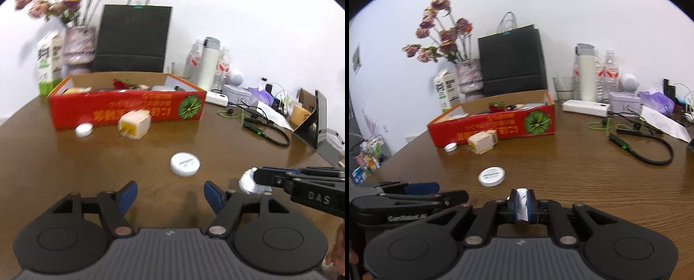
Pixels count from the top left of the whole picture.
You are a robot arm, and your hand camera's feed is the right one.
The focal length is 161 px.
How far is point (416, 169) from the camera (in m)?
0.323
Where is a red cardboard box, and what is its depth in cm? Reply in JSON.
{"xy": [491, 127], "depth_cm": 35.9}
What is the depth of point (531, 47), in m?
0.479
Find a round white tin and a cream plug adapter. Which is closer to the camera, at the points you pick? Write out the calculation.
Round white tin: pixel (492, 176), depth ≈ 25.0 cm
Cream plug adapter: pixel (483, 142), depth ≈ 32.8 cm
Compare the depths: 25.0 < 32.8
Closer to the camera: round white tin
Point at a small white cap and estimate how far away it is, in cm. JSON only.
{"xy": [451, 147], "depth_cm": 37.0}
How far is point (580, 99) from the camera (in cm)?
54.9
